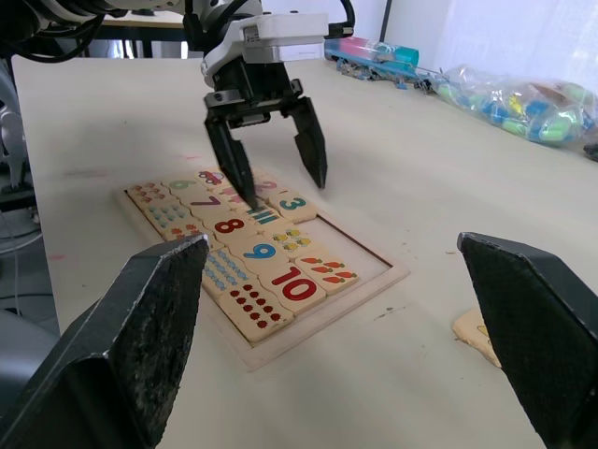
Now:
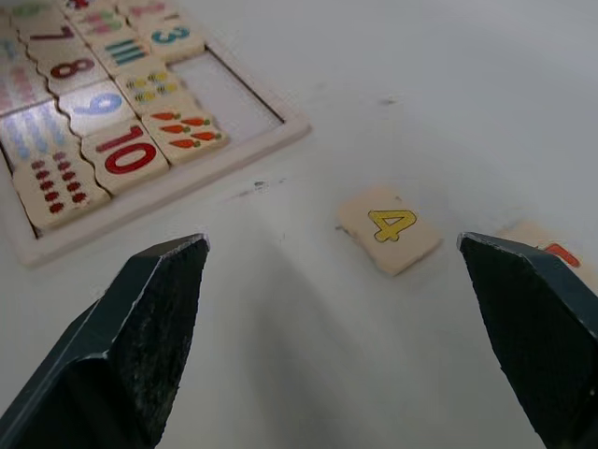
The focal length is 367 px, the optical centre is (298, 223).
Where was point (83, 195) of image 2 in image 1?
[278, 315]
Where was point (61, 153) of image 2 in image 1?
[248, 285]
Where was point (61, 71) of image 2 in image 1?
[222, 227]
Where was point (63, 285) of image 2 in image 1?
[283, 381]
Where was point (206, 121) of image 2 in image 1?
[341, 264]
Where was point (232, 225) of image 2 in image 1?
[385, 338]
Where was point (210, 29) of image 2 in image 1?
[312, 200]
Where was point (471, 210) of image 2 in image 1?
hidden
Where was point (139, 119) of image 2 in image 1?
[293, 262]
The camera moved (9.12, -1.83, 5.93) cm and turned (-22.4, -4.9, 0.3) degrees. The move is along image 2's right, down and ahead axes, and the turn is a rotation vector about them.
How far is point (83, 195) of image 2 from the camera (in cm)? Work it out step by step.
Same point in image 1: (278, 315)
Lens distortion: small
Corrected for the turn = (278, 315) rotated by (22.4, 4.9, -0.3) degrees = (310, 169)
Parallax in x = 310 − 83 = 227 px
Pixels from centre = 310 − 298 = 12 px
Depth = (focal length × move right − pixels from centre × move ahead) ÷ parallax = (367 × 9.12 − 12 × 5.93) ÷ 227 = (3347.04 − 71.16) ÷ 227 = 3275.88 ÷ 227 = 14.4 cm
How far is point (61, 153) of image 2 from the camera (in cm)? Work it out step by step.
Same point in image 1: (248, 285)
Lens distortion: small
Corrected for the turn = (248, 285) rotated by (22.4, 4.9, -0.3) degrees = (280, 140)
Parallax in x = 280 − 61 = 219 px
Pixels from centre = 280 − 298 = -18 px
Depth = (focal length × move right − pixels from centre × move ahead) ÷ parallax = (367 × 9.12 − (-18) × 5.93) ÷ 219 = (3347.04 − (-106.74)) ÷ 219 = 3453.78 ÷ 219 = 15.8 cm
